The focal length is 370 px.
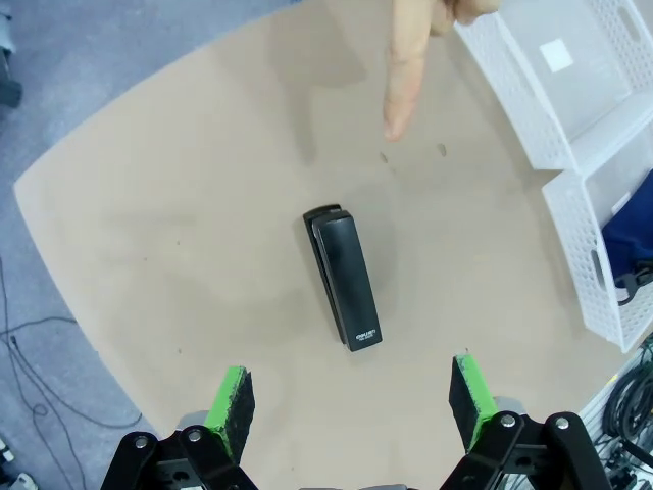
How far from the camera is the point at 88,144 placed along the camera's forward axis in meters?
0.26

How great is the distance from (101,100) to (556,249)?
136.9cm

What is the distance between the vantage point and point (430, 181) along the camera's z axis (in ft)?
1.05

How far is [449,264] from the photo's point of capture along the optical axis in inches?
13.10

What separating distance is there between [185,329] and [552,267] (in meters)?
0.38

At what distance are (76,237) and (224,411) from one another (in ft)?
0.84

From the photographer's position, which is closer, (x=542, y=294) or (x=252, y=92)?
(x=252, y=92)

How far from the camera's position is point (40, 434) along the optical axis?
109.7cm

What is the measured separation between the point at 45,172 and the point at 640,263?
23.67 inches

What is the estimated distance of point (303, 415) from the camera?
0.33 m

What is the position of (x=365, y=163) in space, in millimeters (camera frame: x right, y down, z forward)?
(28, -86, 306)

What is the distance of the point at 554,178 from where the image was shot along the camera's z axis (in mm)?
344

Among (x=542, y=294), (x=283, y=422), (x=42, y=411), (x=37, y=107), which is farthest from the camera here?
(x=42, y=411)

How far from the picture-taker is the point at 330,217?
0.26 m

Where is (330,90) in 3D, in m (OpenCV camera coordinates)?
(-0.003, -0.150, 0.293)

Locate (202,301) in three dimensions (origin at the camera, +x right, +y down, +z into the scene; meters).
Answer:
(-0.110, 0.031, 0.296)

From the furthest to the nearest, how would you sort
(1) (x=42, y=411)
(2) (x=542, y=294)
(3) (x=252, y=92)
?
(1) (x=42, y=411), (2) (x=542, y=294), (3) (x=252, y=92)

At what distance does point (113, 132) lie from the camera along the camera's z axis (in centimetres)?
26.3

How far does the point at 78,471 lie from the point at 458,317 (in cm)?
170.4

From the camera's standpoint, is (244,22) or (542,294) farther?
(244,22)

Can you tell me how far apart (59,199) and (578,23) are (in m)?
0.63

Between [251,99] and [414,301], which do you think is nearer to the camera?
[251,99]

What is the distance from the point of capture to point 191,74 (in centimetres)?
26.9
